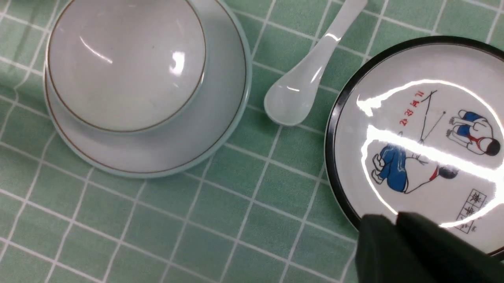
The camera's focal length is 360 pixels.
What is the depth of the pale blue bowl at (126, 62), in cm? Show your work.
Physical size: about 12.8 cm
Opposite edges: (47, 67), (207, 67)
Size in the image = 207 - 47 = 160 px
Depth = focal length * physical size / size in the image = 360 * 12.8 / 160 = 28.8 cm
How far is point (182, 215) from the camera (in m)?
0.316
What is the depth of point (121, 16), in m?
0.285
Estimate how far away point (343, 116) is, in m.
0.307
